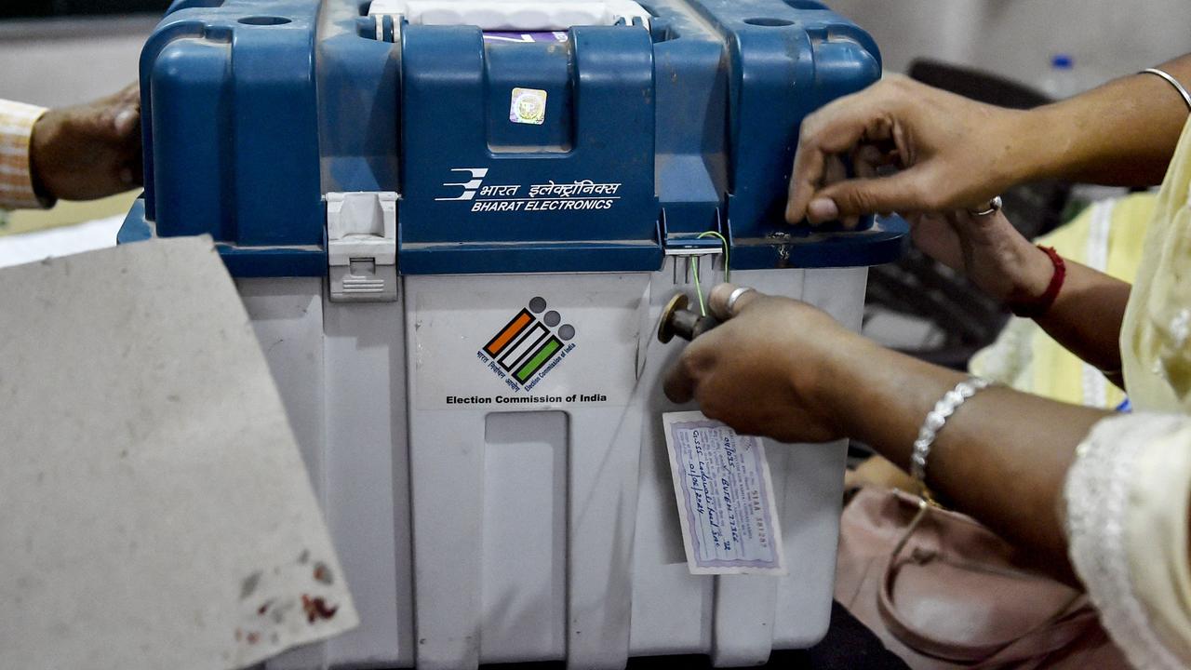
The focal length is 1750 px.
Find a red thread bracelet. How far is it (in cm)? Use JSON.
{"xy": [1047, 295], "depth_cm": 113.0}
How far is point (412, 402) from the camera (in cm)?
96.7
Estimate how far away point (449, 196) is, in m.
0.94
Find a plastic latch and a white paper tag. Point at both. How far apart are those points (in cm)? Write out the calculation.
Plastic latch: pixel (361, 246), depth ~ 92.9 cm
White paper tag: pixel (723, 497), depth ~ 99.5 cm
Gap across the image ~ 24.1 cm
Depth gap = 99.5 - 92.9 = 6.6 cm
Straight-line distance = sqrt(gap across the image**2 + depth gap**2) = sqrt(24.1**2 + 6.6**2) = 25.0 cm
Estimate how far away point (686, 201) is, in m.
0.96
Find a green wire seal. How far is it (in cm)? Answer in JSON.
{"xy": [697, 268], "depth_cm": 96.8}
